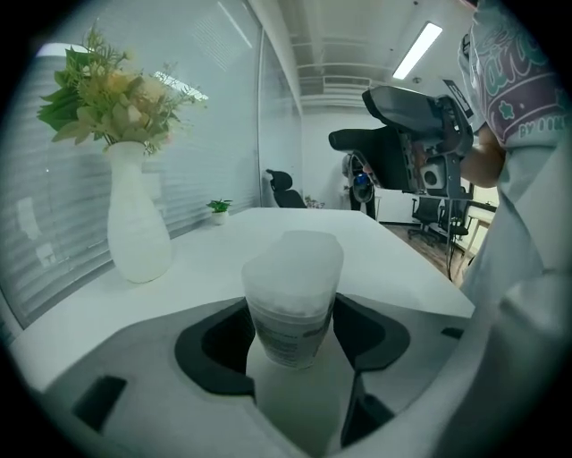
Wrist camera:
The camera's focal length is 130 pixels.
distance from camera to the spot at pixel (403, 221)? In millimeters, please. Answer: The depth is 2688 millimeters.
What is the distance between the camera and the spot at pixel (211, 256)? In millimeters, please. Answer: Around 226 millimeters.
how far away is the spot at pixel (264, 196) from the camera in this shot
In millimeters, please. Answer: Estimated at 918 millimeters.
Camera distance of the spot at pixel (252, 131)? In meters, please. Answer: Approximately 0.690 meters.
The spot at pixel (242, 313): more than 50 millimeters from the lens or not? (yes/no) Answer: yes
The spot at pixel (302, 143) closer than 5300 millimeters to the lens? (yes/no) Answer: yes
